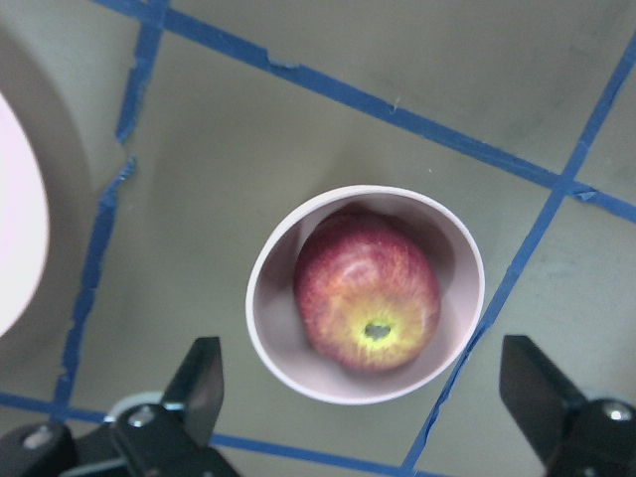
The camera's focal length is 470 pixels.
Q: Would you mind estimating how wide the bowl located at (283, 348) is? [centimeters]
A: I'd estimate 11.8 cm.
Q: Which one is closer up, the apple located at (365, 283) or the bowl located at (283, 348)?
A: The apple is closest.
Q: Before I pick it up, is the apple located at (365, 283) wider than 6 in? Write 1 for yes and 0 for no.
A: 0
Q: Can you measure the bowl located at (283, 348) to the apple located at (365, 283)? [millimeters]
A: 66 mm
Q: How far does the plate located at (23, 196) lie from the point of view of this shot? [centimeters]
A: About 22.3 cm.
